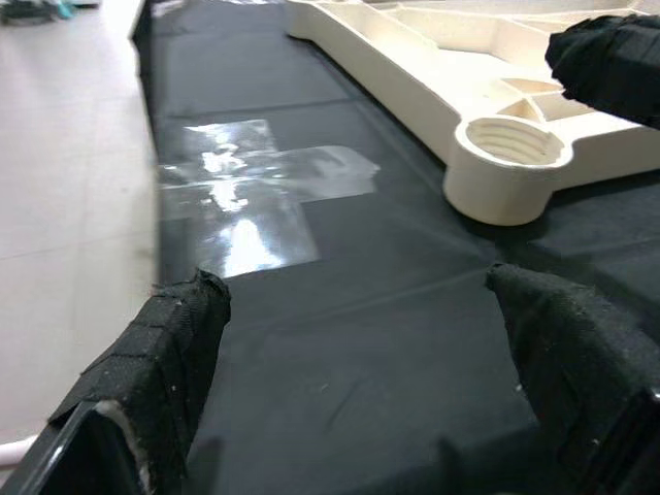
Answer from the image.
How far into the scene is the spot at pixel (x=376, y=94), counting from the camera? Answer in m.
0.330 metres.
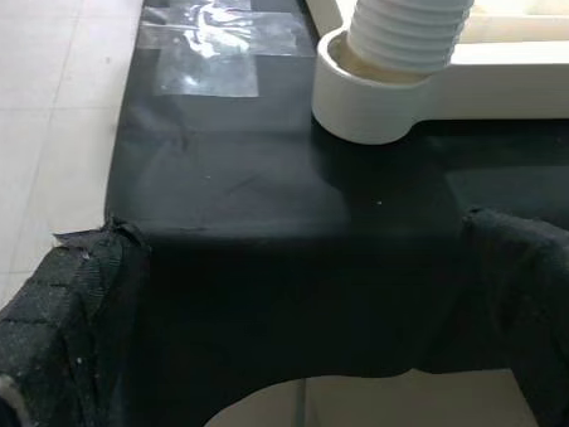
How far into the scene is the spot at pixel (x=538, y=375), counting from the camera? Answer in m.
0.081 metres.
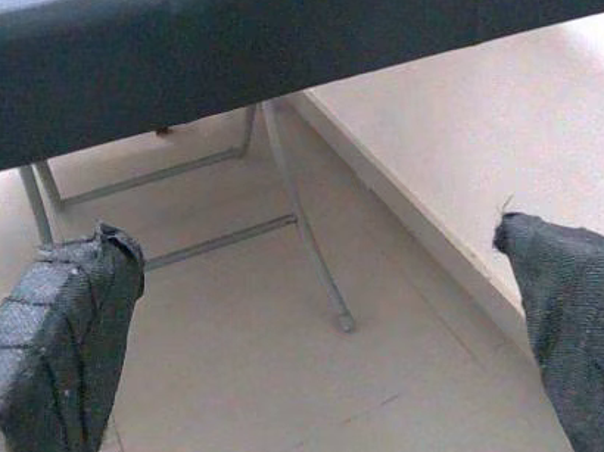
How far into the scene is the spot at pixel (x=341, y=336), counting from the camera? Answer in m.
1.016 metres.
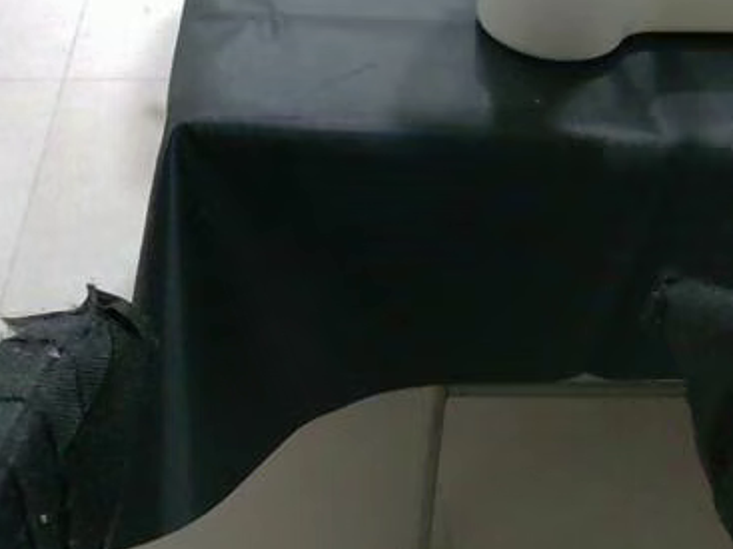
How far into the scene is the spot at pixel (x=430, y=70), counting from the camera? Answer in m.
0.269 metres.
